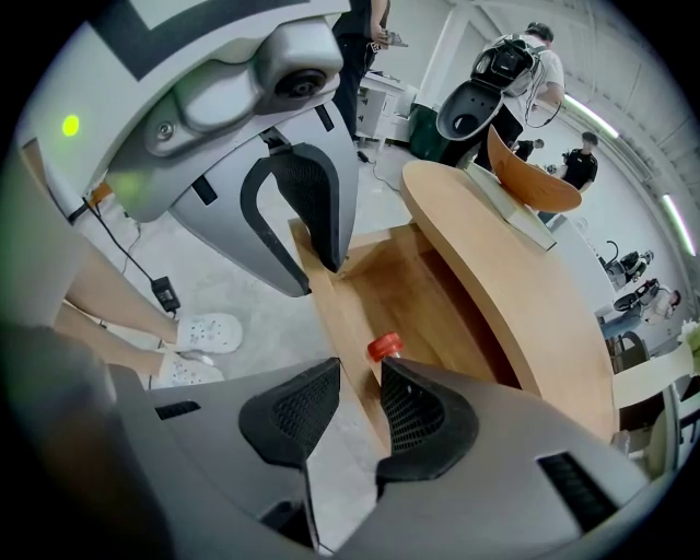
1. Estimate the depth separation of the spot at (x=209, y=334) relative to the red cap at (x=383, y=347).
0.221 metres.
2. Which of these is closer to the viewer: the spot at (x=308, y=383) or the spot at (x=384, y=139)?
The spot at (x=308, y=383).
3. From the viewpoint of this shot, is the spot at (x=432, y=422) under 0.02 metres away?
No.
